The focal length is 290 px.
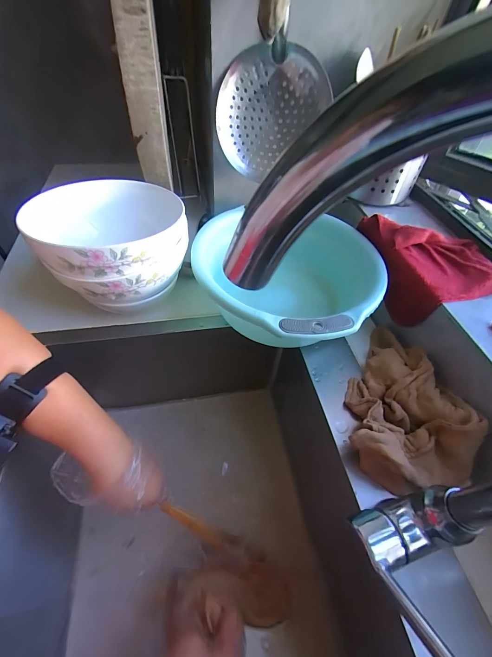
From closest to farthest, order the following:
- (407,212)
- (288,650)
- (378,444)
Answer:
(378,444) < (288,650) < (407,212)

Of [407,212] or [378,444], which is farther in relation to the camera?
[407,212]

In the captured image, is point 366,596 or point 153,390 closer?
point 366,596

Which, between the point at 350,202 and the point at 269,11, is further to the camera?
the point at 350,202

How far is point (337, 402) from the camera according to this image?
370 millimetres

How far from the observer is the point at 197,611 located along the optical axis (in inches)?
12.89

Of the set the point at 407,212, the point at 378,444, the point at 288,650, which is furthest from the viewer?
the point at 407,212

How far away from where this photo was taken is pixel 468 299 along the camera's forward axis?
338 millimetres

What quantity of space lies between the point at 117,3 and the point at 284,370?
0.579 metres

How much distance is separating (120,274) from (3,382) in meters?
0.145

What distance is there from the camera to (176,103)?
21.06 inches

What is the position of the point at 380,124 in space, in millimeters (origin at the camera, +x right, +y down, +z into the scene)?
(34, -52, 74)

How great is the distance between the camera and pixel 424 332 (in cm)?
37.0

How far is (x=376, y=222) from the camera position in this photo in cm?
42.6

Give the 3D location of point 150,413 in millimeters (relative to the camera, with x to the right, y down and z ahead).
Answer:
(-176, 156, 533)

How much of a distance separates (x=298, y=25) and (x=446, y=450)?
0.657 meters

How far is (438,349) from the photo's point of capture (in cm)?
35.4

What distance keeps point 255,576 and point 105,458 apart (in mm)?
278

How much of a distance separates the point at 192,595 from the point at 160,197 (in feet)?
1.631

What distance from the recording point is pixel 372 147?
0.079 metres

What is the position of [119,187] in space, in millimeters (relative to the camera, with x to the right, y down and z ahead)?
(-173, -192, 398)

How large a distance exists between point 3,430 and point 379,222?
506 millimetres

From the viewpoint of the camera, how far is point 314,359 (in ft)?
1.330
